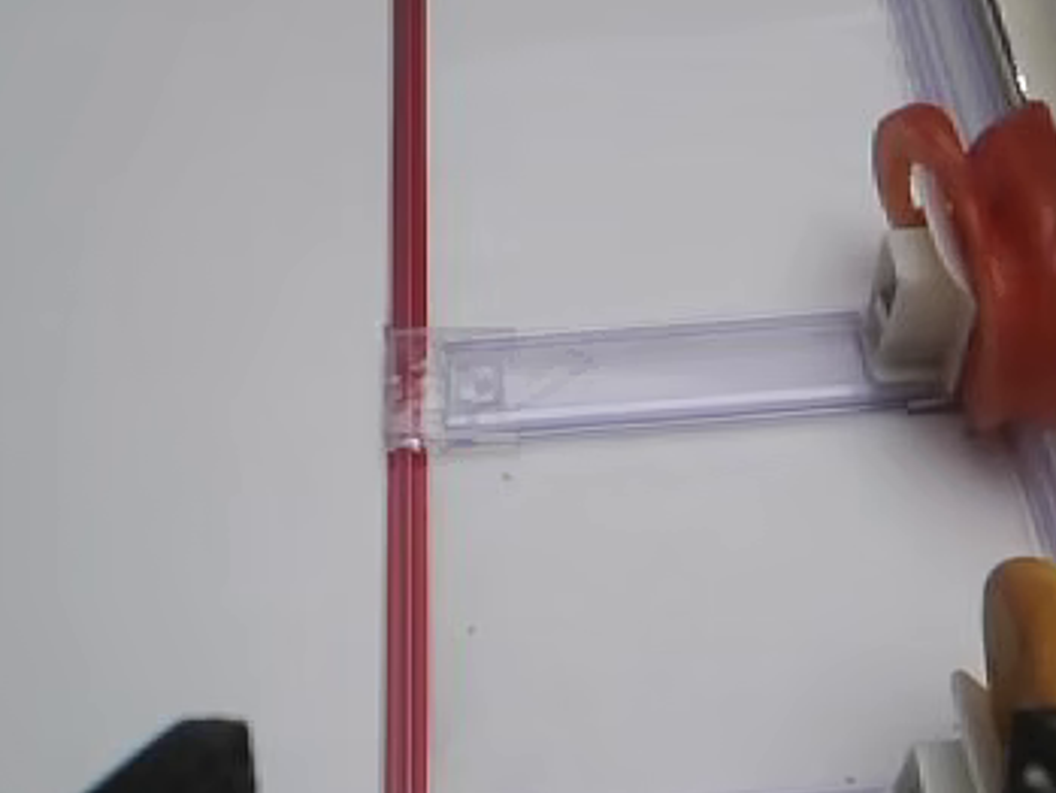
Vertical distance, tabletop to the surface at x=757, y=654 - 0 millimeters.
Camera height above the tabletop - 329 millimeters.
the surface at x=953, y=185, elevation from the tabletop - 54 millimeters.
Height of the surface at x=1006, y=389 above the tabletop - 36 millimeters.
